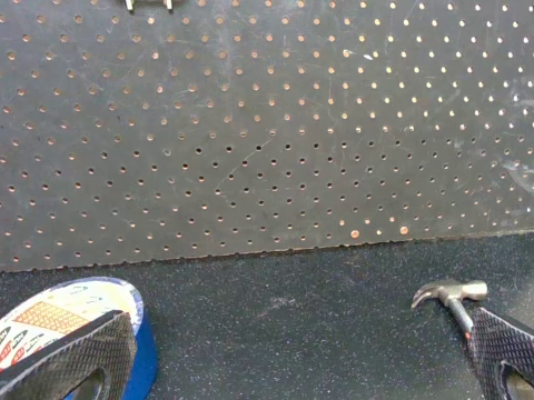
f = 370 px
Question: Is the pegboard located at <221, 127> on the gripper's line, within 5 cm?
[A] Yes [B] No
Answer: [B] No

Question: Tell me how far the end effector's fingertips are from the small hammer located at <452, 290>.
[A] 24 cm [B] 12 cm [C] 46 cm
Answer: [A] 24 cm

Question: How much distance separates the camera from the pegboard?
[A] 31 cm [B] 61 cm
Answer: [A] 31 cm

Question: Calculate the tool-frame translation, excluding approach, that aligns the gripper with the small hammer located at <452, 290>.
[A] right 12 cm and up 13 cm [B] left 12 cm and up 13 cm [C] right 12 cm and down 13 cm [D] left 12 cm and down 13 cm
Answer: [C] right 12 cm and down 13 cm

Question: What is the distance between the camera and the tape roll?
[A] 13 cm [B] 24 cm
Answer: [B] 24 cm

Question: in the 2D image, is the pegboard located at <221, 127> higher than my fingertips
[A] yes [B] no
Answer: [A] yes

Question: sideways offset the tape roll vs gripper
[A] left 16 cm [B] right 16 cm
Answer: [A] left 16 cm

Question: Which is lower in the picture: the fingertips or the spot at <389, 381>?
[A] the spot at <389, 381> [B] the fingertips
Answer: [A] the spot at <389, 381>

